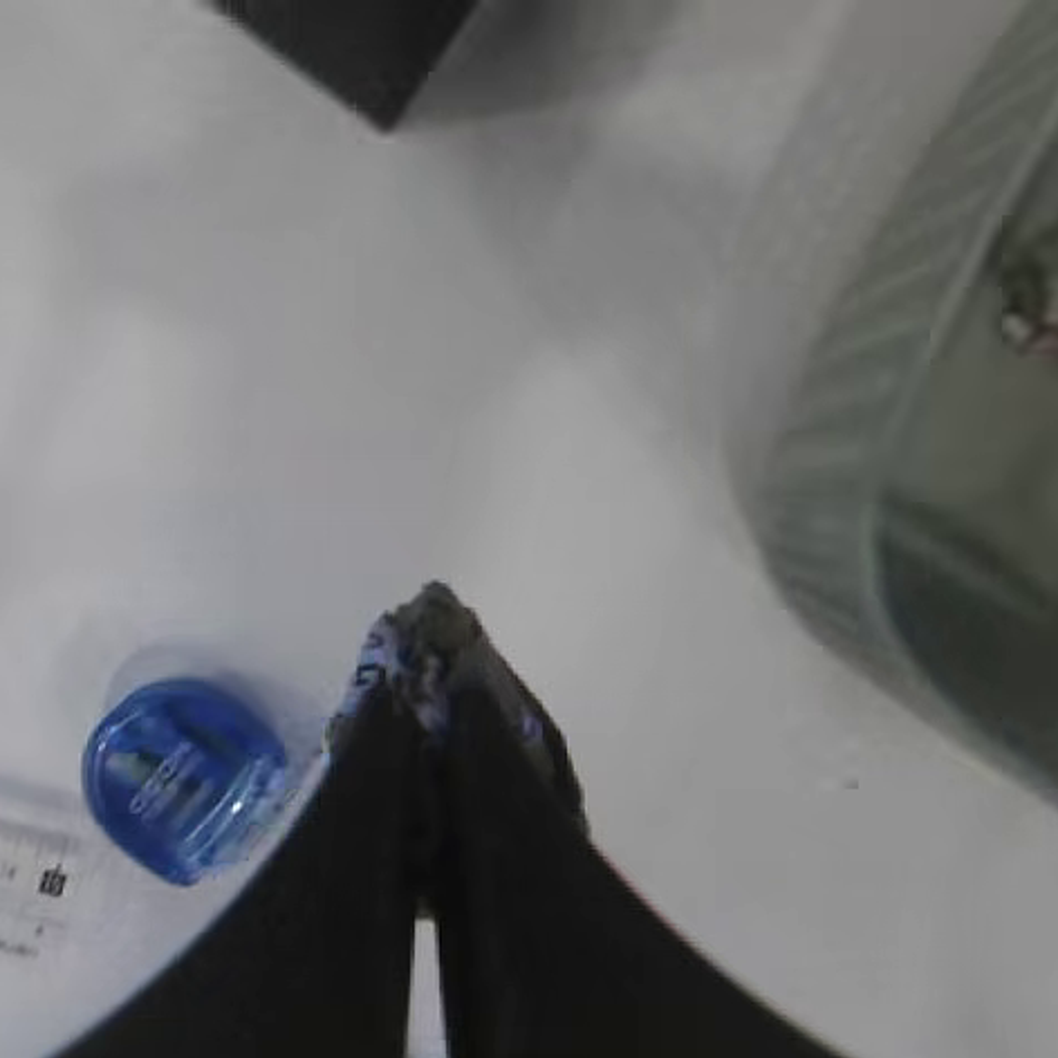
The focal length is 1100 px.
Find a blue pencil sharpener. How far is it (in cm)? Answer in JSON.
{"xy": [187, 767], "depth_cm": 23.8}
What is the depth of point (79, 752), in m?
0.254
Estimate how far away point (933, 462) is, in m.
0.259
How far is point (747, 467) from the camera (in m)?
0.261
